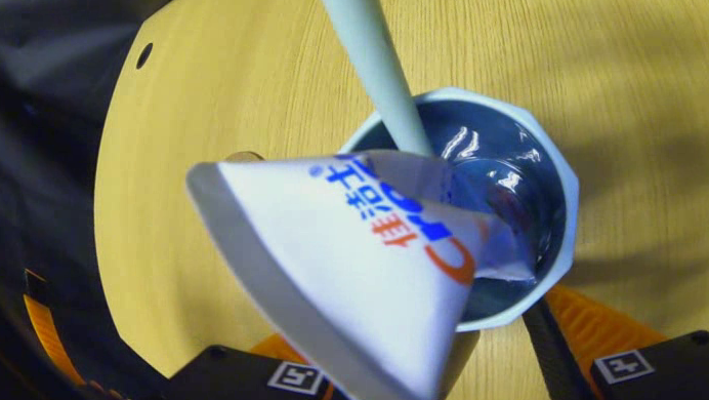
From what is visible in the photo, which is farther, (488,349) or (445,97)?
(488,349)

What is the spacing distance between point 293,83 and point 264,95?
33mm

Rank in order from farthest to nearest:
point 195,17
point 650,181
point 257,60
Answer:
point 195,17, point 257,60, point 650,181

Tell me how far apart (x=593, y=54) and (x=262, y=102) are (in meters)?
0.259

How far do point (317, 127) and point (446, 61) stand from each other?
0.106 metres

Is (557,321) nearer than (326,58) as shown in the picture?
Yes

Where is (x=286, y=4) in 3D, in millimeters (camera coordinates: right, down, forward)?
(-85, -216, 280)

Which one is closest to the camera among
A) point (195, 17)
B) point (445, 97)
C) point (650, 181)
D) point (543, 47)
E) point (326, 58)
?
point (445, 97)

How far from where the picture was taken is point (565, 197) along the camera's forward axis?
74mm

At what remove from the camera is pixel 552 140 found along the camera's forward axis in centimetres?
15.7

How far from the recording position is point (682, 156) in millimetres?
116

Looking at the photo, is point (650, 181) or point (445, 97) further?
point (650, 181)

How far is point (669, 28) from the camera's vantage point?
0.366 feet

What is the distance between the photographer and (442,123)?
10.0 cm

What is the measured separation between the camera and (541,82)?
0.161m

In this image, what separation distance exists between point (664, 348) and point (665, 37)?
0.215 m

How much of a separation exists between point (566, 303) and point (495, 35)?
0.614 ft

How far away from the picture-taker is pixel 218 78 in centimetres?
31.1

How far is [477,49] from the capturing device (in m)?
0.182

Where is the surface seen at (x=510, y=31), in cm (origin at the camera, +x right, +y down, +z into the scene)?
(9.8, -12.5, 17.1)

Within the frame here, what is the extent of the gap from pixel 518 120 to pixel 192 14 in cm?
53.0

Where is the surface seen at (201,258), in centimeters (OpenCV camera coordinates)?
(-15.4, 7.0, 29.7)

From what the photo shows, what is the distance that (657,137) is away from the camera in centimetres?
12.4
